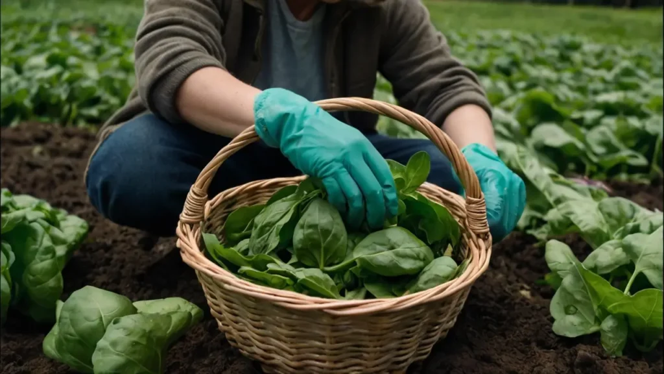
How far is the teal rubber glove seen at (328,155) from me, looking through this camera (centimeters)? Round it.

114 centimeters.

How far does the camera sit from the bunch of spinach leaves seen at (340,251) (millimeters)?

1147 millimeters.

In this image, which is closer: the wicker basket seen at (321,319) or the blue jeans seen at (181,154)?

The wicker basket.

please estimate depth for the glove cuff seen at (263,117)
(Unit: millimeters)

1168 millimeters.

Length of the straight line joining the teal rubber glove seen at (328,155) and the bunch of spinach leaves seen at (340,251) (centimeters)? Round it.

12 centimeters.

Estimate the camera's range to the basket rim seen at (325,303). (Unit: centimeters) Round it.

103 centimeters.

